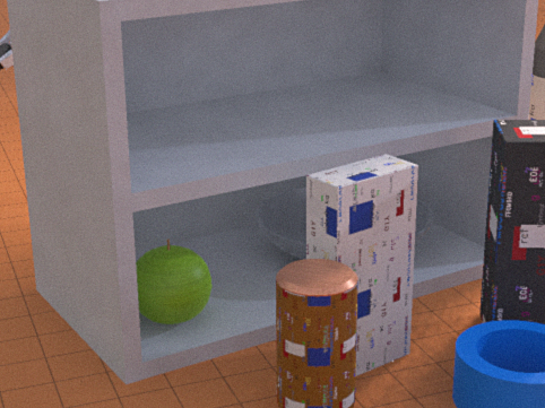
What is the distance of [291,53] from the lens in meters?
1.173

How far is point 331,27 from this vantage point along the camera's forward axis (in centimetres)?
119.2

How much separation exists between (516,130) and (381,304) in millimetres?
196

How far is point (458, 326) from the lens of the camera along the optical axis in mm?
1008

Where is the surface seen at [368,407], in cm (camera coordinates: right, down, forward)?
(8.0, 17.1, 87.1)

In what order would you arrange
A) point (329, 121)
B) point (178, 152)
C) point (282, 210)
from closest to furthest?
point (178, 152) < point (329, 121) < point (282, 210)

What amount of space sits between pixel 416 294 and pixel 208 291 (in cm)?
23.0

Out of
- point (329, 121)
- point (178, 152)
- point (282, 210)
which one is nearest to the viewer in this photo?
point (178, 152)

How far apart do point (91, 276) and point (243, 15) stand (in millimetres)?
357

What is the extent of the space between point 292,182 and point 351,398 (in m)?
0.419

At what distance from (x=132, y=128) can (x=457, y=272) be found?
1.209 feet

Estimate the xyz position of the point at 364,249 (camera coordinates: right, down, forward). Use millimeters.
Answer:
(78, 38, 879)

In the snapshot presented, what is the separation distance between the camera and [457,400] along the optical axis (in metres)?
0.867

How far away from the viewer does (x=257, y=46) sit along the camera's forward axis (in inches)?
45.16

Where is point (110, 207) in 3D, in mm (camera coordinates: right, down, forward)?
(-134, 3, 857)

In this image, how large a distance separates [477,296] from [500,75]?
23.0 centimetres

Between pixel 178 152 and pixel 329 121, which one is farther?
pixel 329 121

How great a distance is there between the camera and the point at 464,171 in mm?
1152

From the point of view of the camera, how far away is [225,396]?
0.890 m

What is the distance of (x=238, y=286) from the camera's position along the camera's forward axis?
1.058 meters

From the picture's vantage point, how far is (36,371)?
0.933 m

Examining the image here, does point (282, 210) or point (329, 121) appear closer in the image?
point (329, 121)
